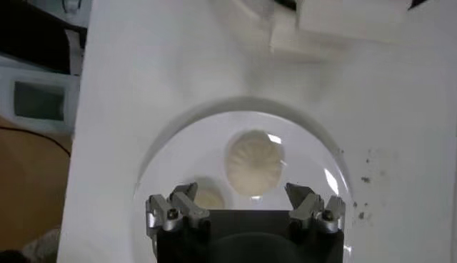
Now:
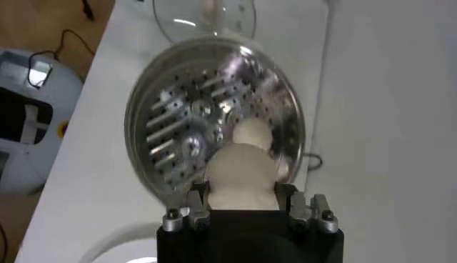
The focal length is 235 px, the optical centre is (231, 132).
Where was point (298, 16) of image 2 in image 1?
out of view
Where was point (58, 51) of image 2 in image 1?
out of view
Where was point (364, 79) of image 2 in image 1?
out of view
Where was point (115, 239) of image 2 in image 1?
[188, 122]
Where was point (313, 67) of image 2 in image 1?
out of view
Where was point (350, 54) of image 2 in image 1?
out of view
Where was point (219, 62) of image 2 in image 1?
out of view
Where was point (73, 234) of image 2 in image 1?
[133, 118]
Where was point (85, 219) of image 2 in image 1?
[144, 97]
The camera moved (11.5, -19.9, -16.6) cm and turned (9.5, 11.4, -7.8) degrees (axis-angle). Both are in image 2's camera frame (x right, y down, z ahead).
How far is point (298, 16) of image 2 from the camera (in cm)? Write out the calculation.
Same point in image 1: out of view, so can't triangulate
Depth by eye ≈ 71.7 cm
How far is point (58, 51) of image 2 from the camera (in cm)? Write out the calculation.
Same point in image 1: out of view, so can't triangulate
Depth by eye ≈ 122.9 cm
